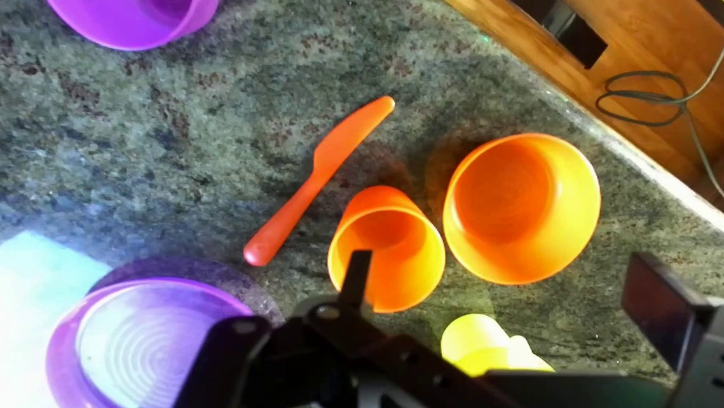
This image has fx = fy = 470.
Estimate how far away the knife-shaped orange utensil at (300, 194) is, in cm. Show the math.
Actual size ≈ 16.6 cm
Edge pixels: (246, 261), (378, 99)
Size in the image = √((378 − 246)² + (261 − 99)²) = 209 px
Distance from the camera = focal length × actual size ÷ size in the image = 470 × 16.6 ÷ 209 = 37.3 cm
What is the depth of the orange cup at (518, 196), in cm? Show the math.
Actual size ≈ 11.5 cm
Edge pixels: (504, 138), (539, 279)
Size in the image = √((539 − 504)² + (279 − 138)²) = 145 px
Distance from the camera = focal length × actual size ÷ size in the image = 470 × 11.5 ÷ 145 = 37.3 cm
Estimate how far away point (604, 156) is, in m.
0.389
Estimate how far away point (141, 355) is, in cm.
39.2
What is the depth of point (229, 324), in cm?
10.6
